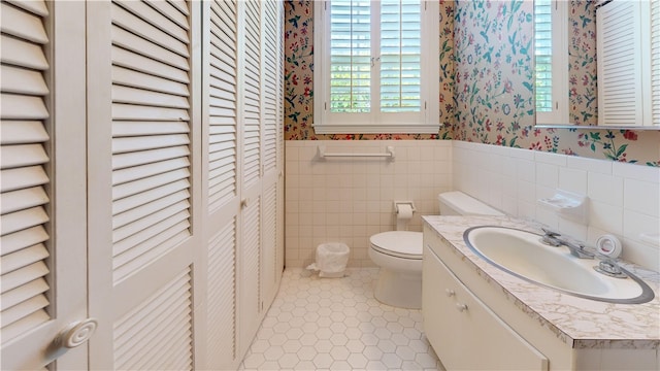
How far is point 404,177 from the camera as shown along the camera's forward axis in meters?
2.93

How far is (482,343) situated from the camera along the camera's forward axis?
3.95ft

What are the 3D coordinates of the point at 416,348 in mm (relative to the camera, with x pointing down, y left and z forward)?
(848, -447, 1893)

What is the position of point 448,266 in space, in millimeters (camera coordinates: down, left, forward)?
(334, -487, 1504)

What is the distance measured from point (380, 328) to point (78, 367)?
1.72 meters

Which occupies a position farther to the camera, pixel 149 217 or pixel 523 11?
pixel 523 11

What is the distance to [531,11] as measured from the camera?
1866 millimetres

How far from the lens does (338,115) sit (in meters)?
2.90

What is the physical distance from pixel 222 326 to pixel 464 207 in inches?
64.4

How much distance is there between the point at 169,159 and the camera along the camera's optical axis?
36.4 inches

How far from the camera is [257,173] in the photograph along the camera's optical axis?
6.22ft

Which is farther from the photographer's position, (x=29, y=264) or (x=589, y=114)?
(x=589, y=114)

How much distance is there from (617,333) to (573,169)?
36.2 inches

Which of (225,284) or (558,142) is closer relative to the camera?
(225,284)

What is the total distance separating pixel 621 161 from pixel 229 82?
1464 millimetres

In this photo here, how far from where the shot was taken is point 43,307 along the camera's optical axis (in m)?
0.54

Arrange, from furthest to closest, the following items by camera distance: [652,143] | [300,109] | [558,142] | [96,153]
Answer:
[300,109], [558,142], [652,143], [96,153]

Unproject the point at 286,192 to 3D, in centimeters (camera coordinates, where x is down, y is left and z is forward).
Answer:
(5, 35, 294)

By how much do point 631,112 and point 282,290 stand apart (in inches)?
84.9

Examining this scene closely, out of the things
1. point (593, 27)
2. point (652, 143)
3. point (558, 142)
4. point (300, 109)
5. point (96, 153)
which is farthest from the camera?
point (300, 109)

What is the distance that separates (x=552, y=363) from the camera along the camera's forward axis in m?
0.86

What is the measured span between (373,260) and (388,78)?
142cm

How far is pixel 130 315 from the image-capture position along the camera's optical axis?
779 mm
